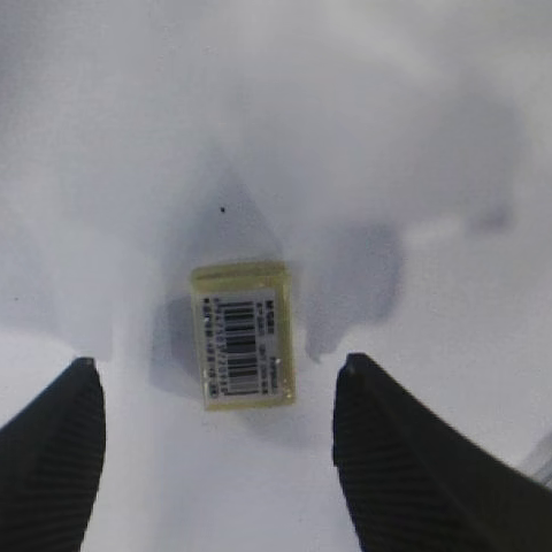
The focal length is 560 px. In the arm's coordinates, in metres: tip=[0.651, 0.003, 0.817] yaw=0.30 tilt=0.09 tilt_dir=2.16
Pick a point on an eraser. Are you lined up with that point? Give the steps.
Eraser: pixel (242, 332)
Spot straight below the gripper: (215, 356)
Gap right in the picture ≈ 0.006 m
Gap up in the picture ≈ 0.006 m
Picture right, in the arm's axes = (cos(yaw), sin(yaw)) = (cos(0.30), sin(0.30)) = (0.955, 0.296)
Picture up, in the arm's axes = (-sin(yaw), cos(yaw)) = (-0.296, 0.955)
Move = gap right × picture right + gap up × picture up = 0.006 × (0.955, 0.296) + 0.006 × (-0.296, 0.955) = (0.004, 0.008) m
Goal = tip + move = (0.651, 0.003) + (0.004, 0.008) = (0.655, 0.011) m
Distance to move = √(0.004² + 0.008²) = 0.009 m
Lined up (within 0.02 m)? 0.009 < 0.02, so yes
